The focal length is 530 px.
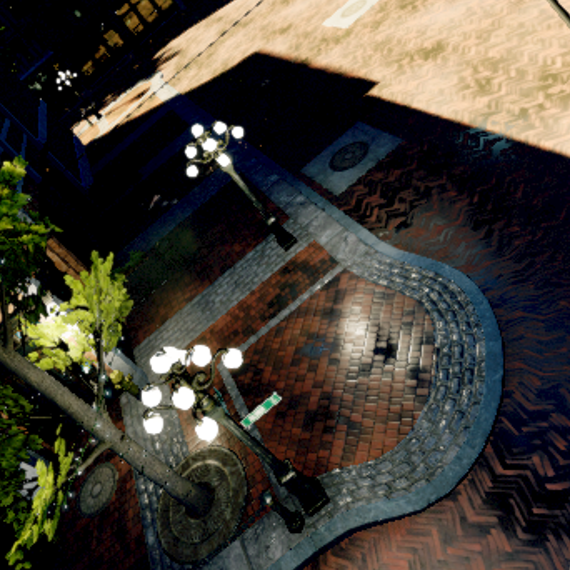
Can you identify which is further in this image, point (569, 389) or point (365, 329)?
point (365, 329)

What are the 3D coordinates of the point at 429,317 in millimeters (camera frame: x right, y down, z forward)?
(2300, 453, 9596)

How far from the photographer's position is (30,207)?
13.2 metres

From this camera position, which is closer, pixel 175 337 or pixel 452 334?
pixel 452 334

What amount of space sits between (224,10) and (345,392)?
2918 cm

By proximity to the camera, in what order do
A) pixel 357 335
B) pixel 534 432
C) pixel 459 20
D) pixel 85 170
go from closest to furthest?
1. pixel 534 432
2. pixel 357 335
3. pixel 459 20
4. pixel 85 170

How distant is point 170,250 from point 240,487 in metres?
6.64

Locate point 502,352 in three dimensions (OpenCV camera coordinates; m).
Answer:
(3.02, 0.87, 8.57)

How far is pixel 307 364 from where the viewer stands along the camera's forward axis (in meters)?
10.1

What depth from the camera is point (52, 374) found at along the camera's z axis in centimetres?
1140

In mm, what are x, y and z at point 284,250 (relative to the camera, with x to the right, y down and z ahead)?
(-74, -843, 12535)

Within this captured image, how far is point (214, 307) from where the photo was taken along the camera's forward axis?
496 inches

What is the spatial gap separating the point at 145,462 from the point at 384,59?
13.2m

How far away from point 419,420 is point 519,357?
65.5 inches

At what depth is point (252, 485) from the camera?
9.22 metres

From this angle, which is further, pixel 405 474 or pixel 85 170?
pixel 85 170

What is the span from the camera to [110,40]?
38.1 metres

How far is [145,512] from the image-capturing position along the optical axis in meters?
9.94

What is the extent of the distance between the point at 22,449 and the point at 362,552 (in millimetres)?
4628

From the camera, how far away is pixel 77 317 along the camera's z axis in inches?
319

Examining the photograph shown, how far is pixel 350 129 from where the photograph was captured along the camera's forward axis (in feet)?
47.7

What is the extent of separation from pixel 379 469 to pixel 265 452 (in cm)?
180

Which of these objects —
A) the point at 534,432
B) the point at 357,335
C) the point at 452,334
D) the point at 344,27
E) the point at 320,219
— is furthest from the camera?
the point at 344,27
